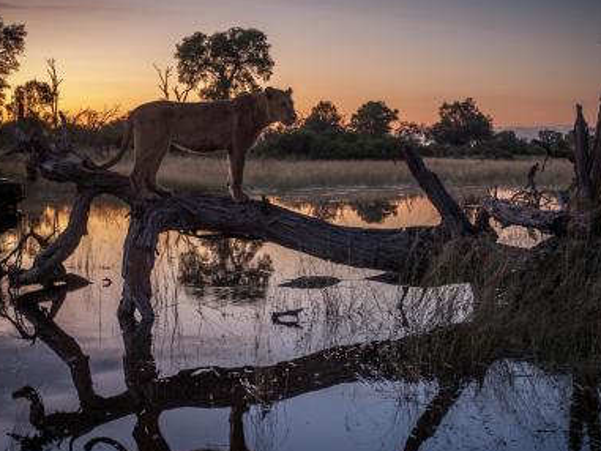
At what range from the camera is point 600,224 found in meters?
10.6

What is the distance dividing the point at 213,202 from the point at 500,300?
3.99 meters

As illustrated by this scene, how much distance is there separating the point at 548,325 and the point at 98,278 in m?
7.95

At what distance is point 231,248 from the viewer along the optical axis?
18.4 m

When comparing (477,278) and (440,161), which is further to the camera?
(440,161)

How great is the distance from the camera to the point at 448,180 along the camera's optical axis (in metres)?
42.2

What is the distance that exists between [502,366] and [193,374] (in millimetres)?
3126

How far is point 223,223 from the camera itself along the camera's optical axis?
11145 millimetres

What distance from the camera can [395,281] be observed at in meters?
12.9

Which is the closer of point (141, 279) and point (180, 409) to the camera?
point (180, 409)

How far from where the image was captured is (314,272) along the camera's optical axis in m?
14.4

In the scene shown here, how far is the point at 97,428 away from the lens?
6644mm

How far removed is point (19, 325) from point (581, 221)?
731cm

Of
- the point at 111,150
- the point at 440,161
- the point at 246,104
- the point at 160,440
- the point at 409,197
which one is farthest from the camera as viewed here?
the point at 440,161

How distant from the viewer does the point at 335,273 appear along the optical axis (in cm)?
1391

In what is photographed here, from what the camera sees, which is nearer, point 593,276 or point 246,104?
point 593,276

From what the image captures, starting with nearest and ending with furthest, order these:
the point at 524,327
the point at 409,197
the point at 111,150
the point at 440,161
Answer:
the point at 524,327
the point at 409,197
the point at 111,150
the point at 440,161

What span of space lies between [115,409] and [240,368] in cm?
161

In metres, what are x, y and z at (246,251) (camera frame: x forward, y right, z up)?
(17.90, -1.17, -0.57)

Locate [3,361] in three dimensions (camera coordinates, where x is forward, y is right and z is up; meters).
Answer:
(8.81, -3.20, -1.47)

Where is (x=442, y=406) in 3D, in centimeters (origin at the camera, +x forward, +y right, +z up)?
(717, 125, -159)

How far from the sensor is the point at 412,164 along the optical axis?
1124cm

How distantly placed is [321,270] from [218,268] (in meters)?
2.06
